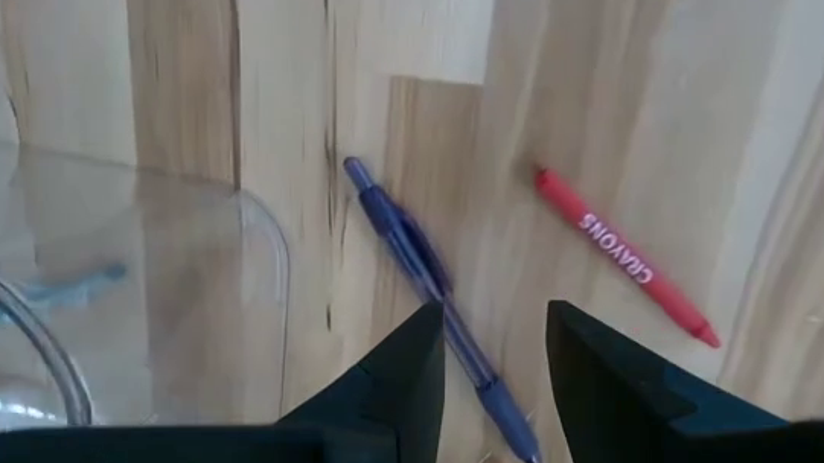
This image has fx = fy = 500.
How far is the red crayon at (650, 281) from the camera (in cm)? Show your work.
Real span ≈ 9.1 cm
Opposite edges: (535, 172), (718, 346)
Span in the image = sqrt((718 - 535)^2 + (346 - 172)^2) = 253 px
Depth = focal length * real span / span in the image = 500 * 9.1 / 253 = 18.0 cm
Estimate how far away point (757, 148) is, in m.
0.16
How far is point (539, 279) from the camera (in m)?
0.18
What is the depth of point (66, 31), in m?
0.18
